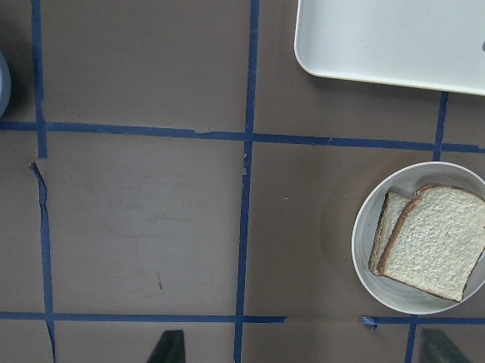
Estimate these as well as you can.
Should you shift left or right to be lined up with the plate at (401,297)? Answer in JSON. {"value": "right"}
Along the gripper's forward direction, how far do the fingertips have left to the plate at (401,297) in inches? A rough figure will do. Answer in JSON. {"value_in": 14}
